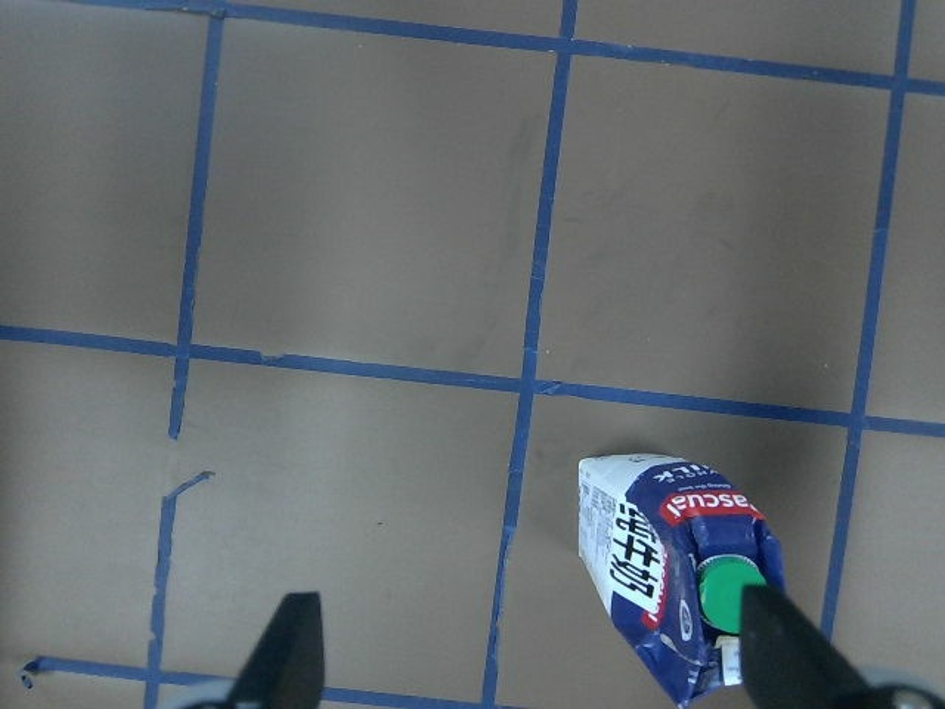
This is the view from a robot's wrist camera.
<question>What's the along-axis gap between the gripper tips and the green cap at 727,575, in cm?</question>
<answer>Estimated 13.9 centimetres.</answer>
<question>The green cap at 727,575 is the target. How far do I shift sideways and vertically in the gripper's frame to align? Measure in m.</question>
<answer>Move the gripper 0.099 metres right and 0.056 metres down.</answer>
